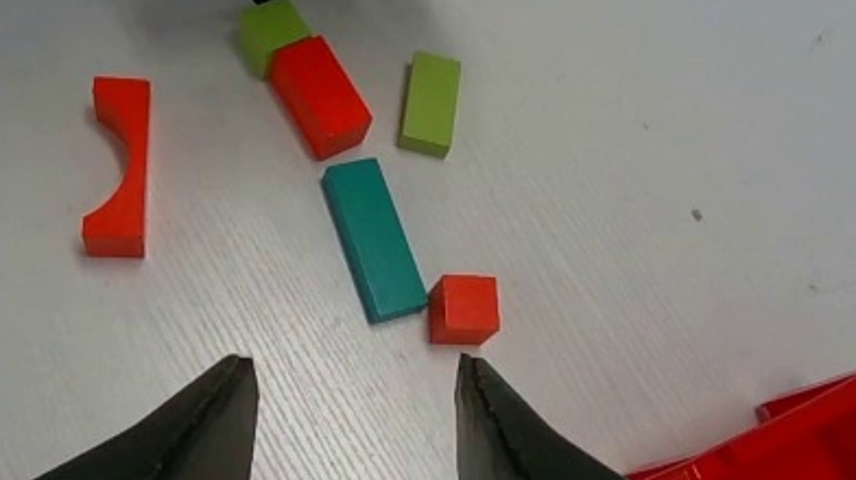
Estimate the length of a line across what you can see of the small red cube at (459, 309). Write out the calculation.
Real span ≈ 3.1 cm
Endpoints: (429, 309), (498, 309)
Apparent span = 498 - 429 = 69 px
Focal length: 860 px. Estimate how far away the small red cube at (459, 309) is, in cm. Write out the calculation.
Distance = focal length · real span / apparent span = 860 · 3.1 / 69 = 38.6 cm
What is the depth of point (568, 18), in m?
0.474
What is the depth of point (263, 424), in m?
0.363
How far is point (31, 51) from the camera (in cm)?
39.5
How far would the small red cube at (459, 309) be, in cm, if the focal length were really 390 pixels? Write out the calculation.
Distance = focal length · real span / apparent span = 390 · 3.1 / 69 = 17.5 cm
